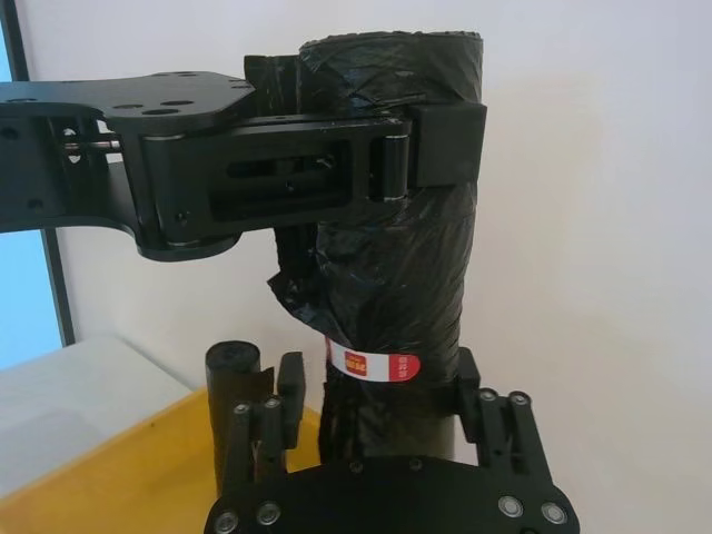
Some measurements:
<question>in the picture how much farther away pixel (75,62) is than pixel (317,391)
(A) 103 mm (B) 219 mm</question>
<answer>(A) 103 mm</answer>
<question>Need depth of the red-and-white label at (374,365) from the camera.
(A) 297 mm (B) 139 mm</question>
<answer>(B) 139 mm</answer>
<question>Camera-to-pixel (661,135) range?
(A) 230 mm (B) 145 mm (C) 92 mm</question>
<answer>(A) 230 mm</answer>
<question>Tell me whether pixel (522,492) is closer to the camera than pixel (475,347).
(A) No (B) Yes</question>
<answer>(B) Yes</answer>
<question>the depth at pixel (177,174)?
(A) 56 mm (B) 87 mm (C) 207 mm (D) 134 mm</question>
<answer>(B) 87 mm</answer>
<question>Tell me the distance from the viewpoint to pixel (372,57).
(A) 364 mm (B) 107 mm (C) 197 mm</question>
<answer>(B) 107 mm</answer>
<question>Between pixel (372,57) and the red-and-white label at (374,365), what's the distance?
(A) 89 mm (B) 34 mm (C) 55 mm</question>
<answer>(A) 89 mm</answer>
